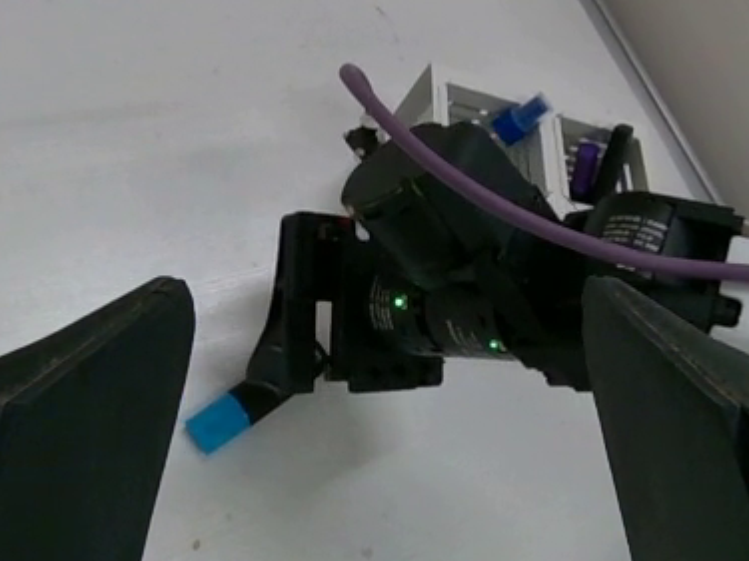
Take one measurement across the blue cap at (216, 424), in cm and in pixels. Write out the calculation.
Actual size ~ 3.4 cm
Edges: (194, 439), (243, 407)
Size in the image = sqrt((243 - 194)**2 + (439 - 407)**2) = 59 px
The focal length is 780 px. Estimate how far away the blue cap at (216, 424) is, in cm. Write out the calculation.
Depth = focal length * actual size / size in the image = 780 * 3.4 / 59 = 44.9 cm
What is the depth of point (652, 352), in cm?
10.6
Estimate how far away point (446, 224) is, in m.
0.336
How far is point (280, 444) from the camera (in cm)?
50.9
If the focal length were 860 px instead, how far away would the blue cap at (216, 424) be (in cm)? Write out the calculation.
Depth = focal length * actual size / size in the image = 860 * 3.4 / 59 = 49.6 cm
